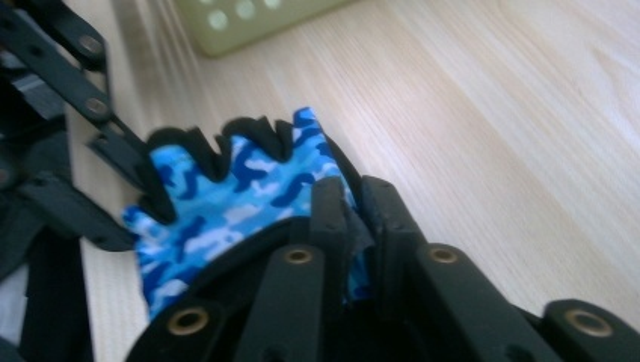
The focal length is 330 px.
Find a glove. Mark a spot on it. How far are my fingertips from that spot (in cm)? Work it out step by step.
Where the fingertips would meet: pixel (345, 206), depth ≈ 11.2 cm
Glove: pixel (228, 204), depth ≈ 11.8 cm
Forward = object depth − fingertip depth = 11.8 − 11.2 = 0.6 cm
Right of the fingertips ≈ -4.1 cm
Down from the fingertips ≈ 0.0 cm
Total distance = √(forward² + right² + down²) = √(0.6² + (-4.1)² + 0.0²) = 4.1 cm
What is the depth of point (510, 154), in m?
0.14
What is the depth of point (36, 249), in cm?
24.4
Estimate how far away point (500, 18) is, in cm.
17.7
